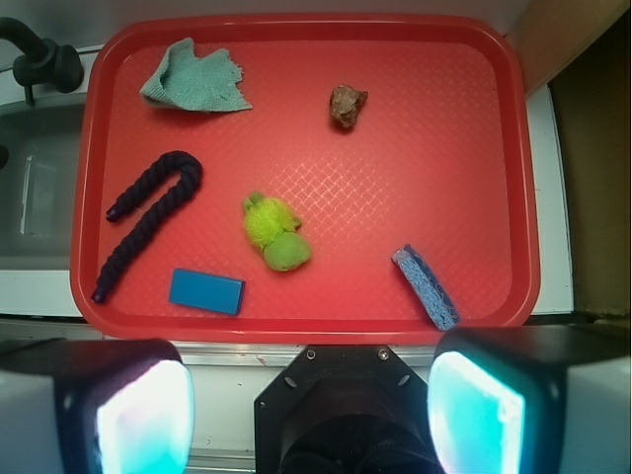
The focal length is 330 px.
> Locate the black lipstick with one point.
The camera can't see the black lipstick from here.
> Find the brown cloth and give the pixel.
This photo doesn't show any brown cloth.
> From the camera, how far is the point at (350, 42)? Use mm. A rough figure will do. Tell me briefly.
That's 320 mm.
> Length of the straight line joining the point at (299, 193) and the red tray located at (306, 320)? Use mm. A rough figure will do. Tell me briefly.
About 117 mm apart.
